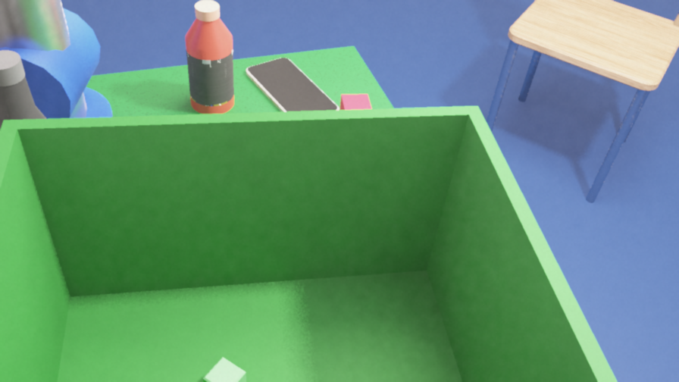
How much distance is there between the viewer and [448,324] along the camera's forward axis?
67.8cm

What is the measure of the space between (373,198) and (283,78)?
15.28 inches

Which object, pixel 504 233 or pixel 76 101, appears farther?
pixel 76 101

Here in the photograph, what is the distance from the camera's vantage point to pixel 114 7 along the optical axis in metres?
2.735

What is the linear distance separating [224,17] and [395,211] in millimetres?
2275

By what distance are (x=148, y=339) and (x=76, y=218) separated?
13.8cm

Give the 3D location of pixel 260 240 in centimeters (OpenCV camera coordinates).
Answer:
(-7.9, 4.9, 66.4)

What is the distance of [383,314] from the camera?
0.694m

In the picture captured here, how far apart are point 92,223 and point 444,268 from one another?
1.129ft

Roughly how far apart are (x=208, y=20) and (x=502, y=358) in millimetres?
539

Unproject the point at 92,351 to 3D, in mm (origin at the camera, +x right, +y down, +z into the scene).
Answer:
(-235, 152, 635)

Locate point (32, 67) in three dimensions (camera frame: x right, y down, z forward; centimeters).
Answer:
(-33.0, -13.3, 71.7)

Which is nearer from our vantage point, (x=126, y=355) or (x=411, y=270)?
(x=126, y=355)

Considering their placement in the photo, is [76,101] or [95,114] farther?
[95,114]

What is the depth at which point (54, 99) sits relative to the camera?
0.746m

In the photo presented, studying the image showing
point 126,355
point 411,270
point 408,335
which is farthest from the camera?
point 411,270

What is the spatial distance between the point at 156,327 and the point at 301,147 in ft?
0.782

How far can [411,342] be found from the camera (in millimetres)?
673

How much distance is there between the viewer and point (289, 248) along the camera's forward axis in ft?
2.230

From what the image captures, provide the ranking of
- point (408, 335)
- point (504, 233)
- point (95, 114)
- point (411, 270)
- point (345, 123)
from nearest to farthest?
point (504, 233) → point (345, 123) → point (408, 335) → point (411, 270) → point (95, 114)

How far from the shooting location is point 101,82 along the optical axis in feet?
3.105

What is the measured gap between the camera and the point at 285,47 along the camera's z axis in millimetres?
2626

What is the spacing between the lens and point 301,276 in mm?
714
